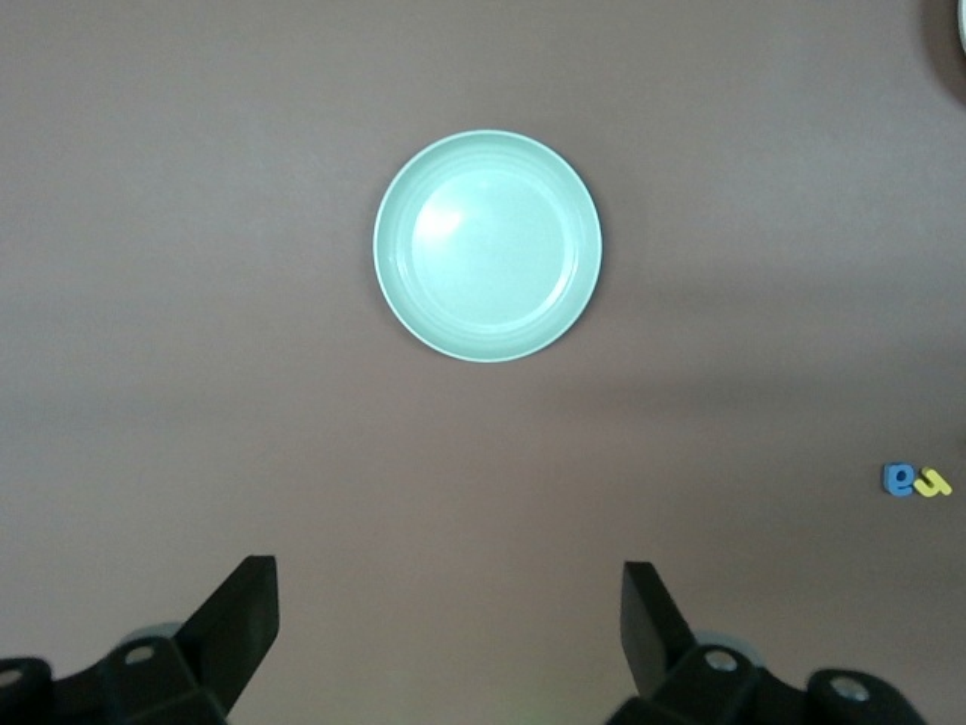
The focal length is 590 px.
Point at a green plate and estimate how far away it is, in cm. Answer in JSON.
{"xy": [488, 246], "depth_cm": 53.2}
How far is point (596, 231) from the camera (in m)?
0.51
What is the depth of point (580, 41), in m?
0.50
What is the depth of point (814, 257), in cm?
52.9
